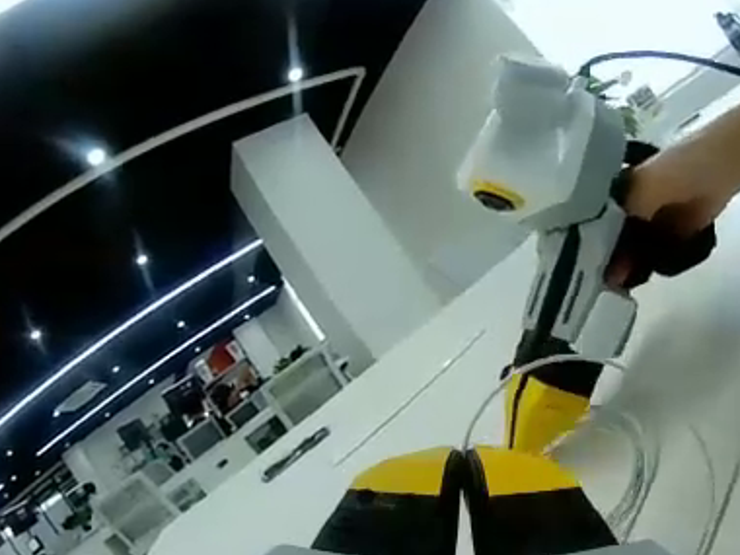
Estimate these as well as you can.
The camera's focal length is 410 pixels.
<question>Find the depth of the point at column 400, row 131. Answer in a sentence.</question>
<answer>It's about 3.5 m away.</answer>
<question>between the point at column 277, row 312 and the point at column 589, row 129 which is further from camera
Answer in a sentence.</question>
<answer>The point at column 277, row 312 is more distant.</answer>
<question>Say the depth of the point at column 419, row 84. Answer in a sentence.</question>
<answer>The camera is 3.0 m from the point at column 419, row 84.</answer>
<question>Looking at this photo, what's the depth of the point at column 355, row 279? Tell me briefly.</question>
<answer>Around 2.8 m.</answer>
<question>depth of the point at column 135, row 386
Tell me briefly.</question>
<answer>Depth: 4.9 m.</answer>
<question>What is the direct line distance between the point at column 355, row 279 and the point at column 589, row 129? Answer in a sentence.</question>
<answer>It comes to 2.7 m.</answer>
